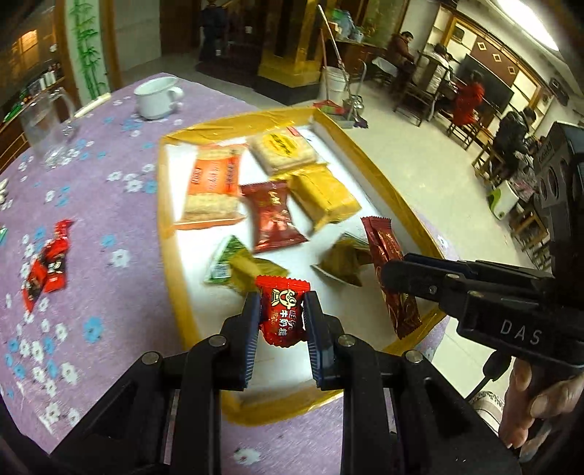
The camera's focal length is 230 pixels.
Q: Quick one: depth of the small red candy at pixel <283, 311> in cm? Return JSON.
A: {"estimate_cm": 11.2}
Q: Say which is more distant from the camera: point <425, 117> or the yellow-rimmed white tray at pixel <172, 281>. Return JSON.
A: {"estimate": "point <425, 117>"}
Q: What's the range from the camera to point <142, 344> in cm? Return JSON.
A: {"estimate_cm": 15.8}
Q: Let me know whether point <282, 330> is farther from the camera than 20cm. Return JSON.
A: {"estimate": false}
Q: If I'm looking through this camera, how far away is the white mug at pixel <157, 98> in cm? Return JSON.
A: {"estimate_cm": 29.6}
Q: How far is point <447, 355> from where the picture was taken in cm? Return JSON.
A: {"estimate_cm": 89.1}
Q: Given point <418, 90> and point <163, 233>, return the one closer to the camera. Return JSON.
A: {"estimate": "point <163, 233>"}
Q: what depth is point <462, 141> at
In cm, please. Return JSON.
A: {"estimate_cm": 246.6}
